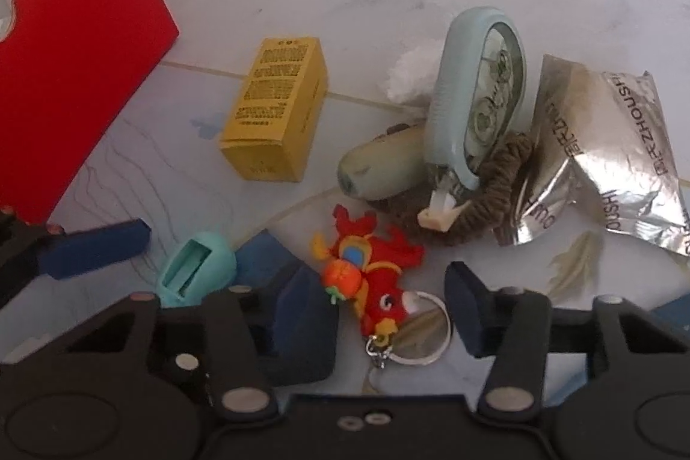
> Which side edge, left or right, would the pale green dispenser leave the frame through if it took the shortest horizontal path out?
right
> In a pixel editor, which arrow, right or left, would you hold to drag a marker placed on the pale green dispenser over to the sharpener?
left
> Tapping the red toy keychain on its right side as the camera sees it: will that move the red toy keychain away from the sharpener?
no
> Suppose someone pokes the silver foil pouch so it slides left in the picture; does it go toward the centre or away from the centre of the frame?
toward the centre
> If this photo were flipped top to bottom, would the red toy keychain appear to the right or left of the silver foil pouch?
left
